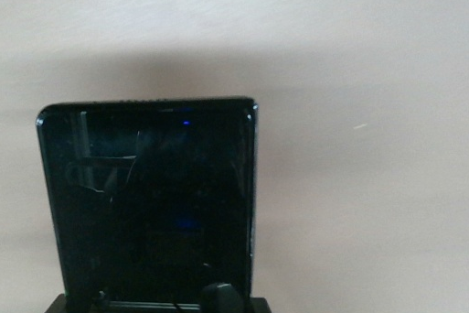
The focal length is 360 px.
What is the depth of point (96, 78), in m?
0.178
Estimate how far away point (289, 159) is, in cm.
19.5
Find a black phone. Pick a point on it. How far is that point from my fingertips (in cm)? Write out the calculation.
Where the fingertips would meet: at (165, 309), depth ≈ 16.4 cm
Black phone: at (151, 179), depth ≈ 11.7 cm
Forward = object depth - fingertip depth = 11.7 - 16.4 = -4.7 cm
Right of the fingertips ≈ -0.2 cm
Down from the fingertips ≈ -6.0 cm
Total distance = √(forward² + right² + down²) = √((-4.7)² + (-0.2)² + (-6.0)²) = 7.6 cm
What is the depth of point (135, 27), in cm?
16.9
